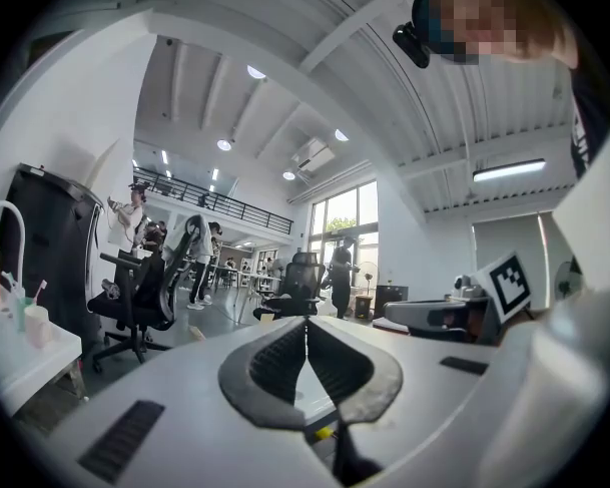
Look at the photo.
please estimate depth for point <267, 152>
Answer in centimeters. 572.2
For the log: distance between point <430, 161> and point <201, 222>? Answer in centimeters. 271.8
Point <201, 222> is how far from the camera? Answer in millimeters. 1002
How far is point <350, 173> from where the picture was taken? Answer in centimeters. 493.7
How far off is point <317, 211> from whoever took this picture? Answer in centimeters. 652.9
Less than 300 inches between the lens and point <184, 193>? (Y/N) Y
